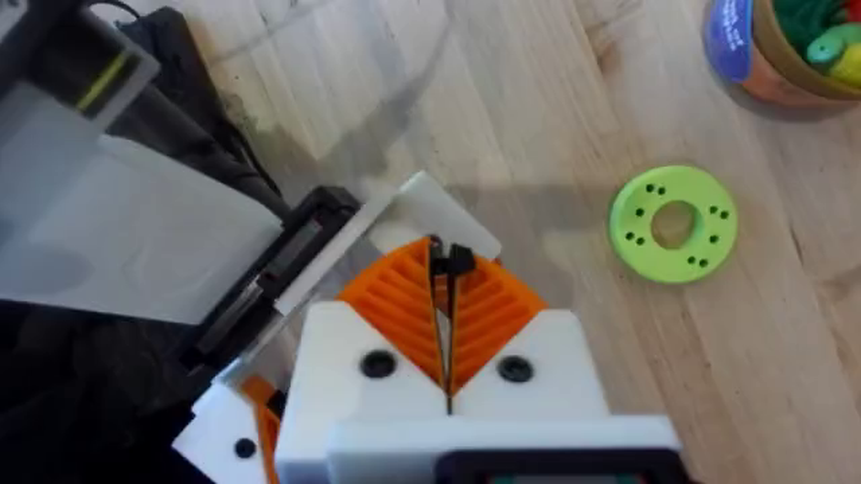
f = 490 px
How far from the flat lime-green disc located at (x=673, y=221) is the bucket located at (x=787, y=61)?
My estimate is 5.3 inches.

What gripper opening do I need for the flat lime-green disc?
Probably around 3.5 inches.

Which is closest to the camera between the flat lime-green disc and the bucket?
Pretty sure it's the bucket.

